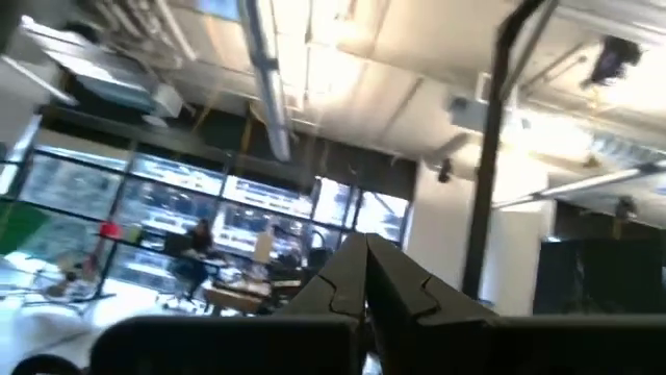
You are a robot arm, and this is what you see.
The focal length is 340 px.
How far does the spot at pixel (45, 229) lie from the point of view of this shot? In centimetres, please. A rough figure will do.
Roughly 419 cm

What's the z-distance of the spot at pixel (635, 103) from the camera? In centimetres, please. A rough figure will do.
Roughly 258 cm

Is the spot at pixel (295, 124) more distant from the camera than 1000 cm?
No

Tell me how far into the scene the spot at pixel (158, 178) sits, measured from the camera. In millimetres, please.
Roughly 4594 mm

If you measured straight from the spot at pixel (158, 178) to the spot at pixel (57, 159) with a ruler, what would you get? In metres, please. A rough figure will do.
Roughly 1.37 m

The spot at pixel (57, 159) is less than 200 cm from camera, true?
No

